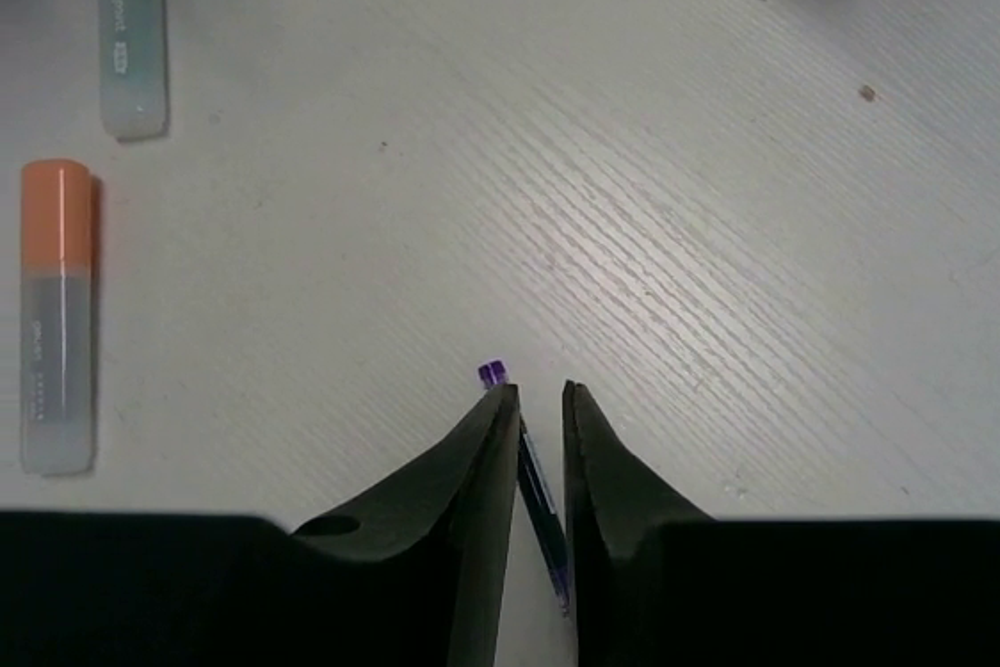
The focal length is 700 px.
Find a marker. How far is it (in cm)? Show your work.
Location: (57, 411)
Endpoints: (57, 160), (57, 474)
Apparent size = 474 - 160 = 314 px
True size ~ 11.7 cm
Depth = focal length * true size / apparent size = 700 * 11.7 / 314 = 26.1 cm
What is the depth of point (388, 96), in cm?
27.4
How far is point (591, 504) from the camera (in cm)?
8.6
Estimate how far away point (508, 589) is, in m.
0.248
